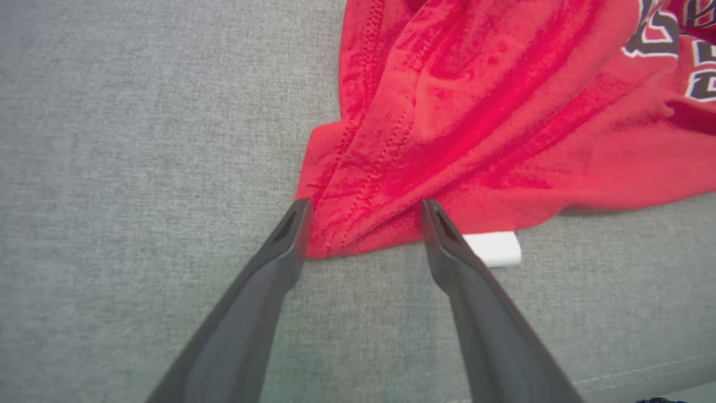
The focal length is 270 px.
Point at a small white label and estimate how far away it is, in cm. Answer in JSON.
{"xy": [495, 249], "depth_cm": 10.2}
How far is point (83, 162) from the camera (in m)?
0.093
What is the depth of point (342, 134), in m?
0.107
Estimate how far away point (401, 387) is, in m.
0.093
